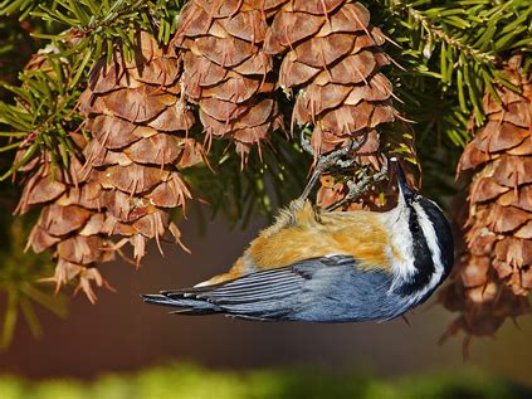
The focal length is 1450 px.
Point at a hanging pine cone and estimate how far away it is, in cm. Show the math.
Pixel: (511, 205)
Endpoints: (486, 334), (521, 59)
Apparent size = sqrt((521 - 486)^2 + (334 - 59)^2) = 277 px
Actual size ≈ 7.4 cm
Distance = focal length * actual size / apparent size = 1450 * 7.4 / 277 = 38.7 cm
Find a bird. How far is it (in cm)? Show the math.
Pixel: (331, 264)
Endpoints: (147, 302), (452, 237)
Apparent size = sqrt((452 - 147)^2 + (302 - 237)^2) = 312 px
Actual size ≈ 10.0 cm
Distance = focal length * actual size / apparent size = 1450 * 10.0 / 312 = 46.5 cm
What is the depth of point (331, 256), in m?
0.475
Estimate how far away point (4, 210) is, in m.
0.464
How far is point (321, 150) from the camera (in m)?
0.354
